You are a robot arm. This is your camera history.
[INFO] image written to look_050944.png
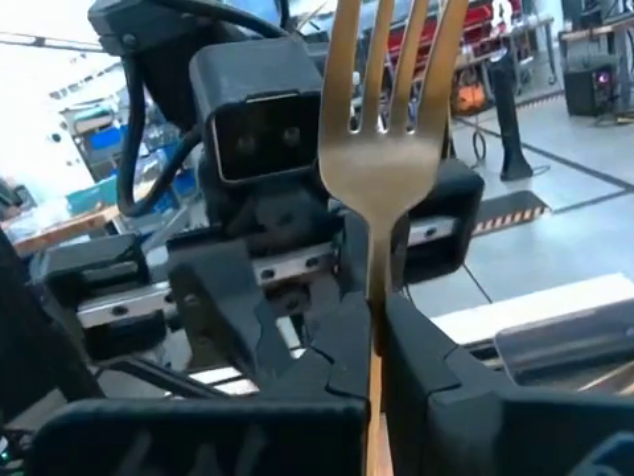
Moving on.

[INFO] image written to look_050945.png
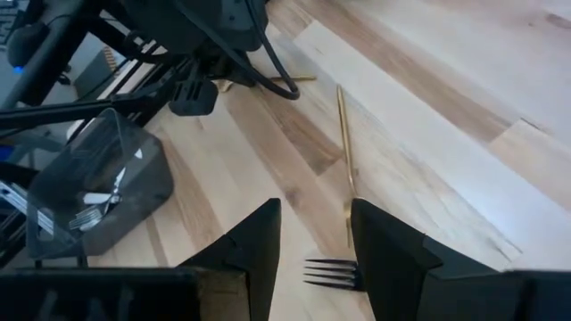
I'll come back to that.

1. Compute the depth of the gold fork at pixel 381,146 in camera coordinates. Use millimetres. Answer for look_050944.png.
103 mm
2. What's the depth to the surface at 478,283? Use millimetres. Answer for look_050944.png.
2283 mm
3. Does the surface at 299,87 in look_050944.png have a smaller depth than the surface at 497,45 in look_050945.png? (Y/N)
Y
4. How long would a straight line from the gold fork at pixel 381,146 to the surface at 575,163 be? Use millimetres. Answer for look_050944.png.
3981 mm
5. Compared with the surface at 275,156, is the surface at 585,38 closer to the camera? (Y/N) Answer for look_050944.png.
N
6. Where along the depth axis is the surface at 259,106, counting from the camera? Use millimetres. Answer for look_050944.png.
156 mm
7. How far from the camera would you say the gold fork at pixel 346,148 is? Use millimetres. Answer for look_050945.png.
312 mm
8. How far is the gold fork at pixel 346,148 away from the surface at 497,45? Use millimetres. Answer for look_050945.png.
173 mm
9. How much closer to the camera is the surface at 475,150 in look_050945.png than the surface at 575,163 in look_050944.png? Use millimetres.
3182 mm
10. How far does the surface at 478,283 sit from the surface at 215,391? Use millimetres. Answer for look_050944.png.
1988 mm
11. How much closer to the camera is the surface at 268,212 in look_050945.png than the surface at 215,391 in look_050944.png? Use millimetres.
475 mm
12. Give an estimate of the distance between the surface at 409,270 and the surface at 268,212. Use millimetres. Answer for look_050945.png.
44 mm
